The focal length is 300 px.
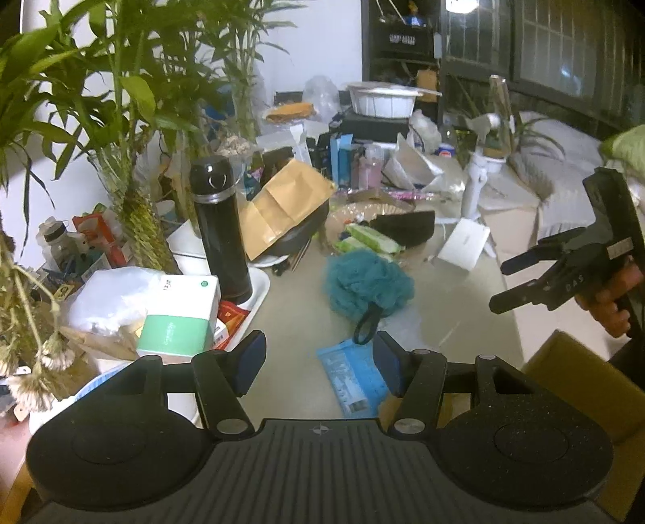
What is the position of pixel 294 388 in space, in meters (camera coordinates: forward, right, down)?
(0.372, -0.033, 0.158)

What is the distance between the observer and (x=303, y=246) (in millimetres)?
610

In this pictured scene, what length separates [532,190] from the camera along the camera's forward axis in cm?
131.8

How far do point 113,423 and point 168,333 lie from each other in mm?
322

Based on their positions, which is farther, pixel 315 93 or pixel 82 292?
pixel 315 93

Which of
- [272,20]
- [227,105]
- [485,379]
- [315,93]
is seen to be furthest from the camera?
[272,20]

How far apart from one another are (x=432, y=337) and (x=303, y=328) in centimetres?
20.2

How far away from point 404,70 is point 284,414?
5.011 ft

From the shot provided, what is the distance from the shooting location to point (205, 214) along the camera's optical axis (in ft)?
1.291

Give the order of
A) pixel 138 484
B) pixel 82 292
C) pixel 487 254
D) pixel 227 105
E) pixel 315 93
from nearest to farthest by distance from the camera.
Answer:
pixel 138 484
pixel 82 292
pixel 487 254
pixel 227 105
pixel 315 93

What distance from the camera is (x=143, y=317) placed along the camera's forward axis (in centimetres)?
36.9

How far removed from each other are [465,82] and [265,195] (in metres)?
1.853

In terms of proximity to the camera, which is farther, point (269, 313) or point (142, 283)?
point (269, 313)

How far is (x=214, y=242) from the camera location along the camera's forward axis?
0.423 meters

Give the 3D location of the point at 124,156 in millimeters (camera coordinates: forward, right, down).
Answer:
(343, -281, -161)

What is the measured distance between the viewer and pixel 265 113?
0.895 meters

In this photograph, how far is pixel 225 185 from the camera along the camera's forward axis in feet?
1.257

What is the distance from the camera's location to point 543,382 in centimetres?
23.4

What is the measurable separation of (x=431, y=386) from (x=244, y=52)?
33.26 inches

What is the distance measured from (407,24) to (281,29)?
1.993 ft

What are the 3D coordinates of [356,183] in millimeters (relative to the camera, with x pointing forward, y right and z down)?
(815, 104, -239)

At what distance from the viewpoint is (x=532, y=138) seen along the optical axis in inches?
55.25

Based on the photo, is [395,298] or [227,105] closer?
[395,298]
